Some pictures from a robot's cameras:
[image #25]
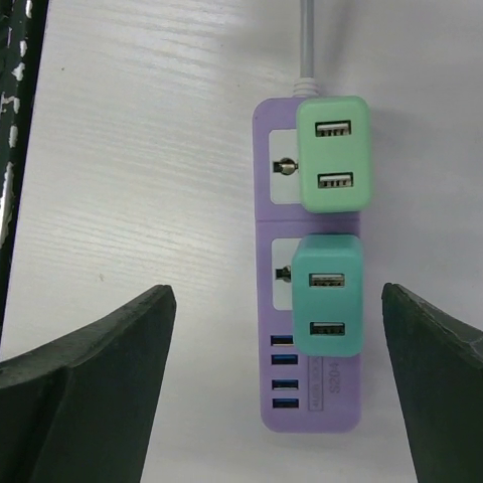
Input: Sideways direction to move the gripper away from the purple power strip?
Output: left
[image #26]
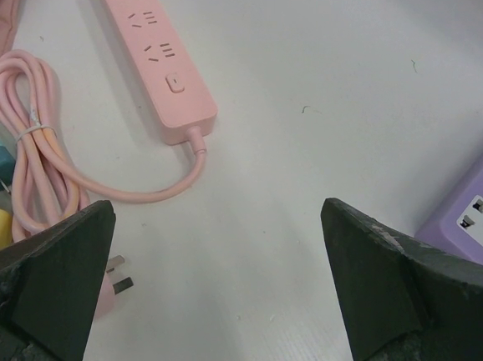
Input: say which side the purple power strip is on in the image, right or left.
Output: right
